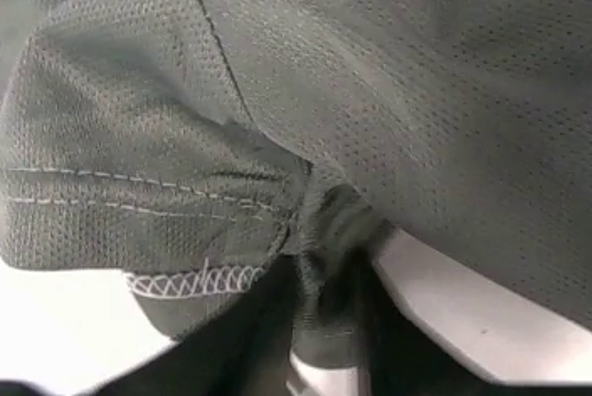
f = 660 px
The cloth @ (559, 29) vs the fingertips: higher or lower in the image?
higher
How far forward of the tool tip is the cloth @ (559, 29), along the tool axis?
0.005m
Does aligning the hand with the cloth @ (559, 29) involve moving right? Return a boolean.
true
